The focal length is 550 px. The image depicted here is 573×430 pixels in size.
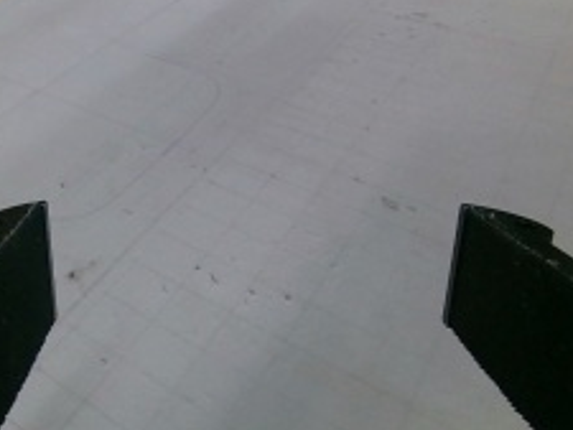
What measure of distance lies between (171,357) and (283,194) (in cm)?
10.2

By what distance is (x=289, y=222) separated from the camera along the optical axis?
25.8 centimetres

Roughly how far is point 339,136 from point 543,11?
23.2 cm

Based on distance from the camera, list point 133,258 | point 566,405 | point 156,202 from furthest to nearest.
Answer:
point 156,202
point 133,258
point 566,405

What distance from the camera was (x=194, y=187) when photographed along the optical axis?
269 millimetres

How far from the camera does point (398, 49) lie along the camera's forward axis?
38.2cm

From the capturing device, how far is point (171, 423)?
0.183 metres

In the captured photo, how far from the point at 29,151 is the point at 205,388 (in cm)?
16.6

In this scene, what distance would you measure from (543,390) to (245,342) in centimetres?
13.7

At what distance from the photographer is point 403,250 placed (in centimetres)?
25.2

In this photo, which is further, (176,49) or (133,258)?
(176,49)

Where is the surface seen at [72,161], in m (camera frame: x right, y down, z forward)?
(-0.112, -0.028, 0.275)

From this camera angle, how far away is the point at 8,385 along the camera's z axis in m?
0.079

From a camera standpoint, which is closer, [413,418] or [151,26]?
[413,418]

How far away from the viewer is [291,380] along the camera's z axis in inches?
7.91

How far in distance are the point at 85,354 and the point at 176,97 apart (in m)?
0.176

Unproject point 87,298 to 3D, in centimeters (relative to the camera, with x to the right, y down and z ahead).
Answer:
(-8.1, 3.4, 21.5)

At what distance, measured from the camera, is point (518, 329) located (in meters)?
0.091

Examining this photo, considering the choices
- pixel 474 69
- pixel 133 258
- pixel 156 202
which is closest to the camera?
pixel 133 258

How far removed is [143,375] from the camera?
7.68 inches

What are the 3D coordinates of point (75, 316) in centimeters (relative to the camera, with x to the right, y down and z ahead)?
(-8.4, 4.0, 20.9)

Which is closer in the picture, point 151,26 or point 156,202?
point 156,202
